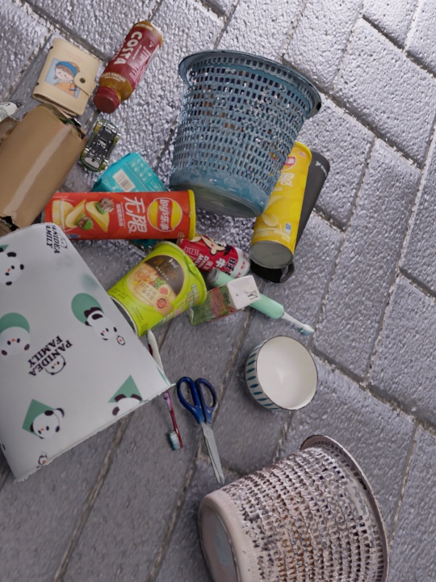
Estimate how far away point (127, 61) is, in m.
1.16
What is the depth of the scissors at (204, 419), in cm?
106.0
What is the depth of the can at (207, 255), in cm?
116.2
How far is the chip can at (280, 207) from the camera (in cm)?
118.3
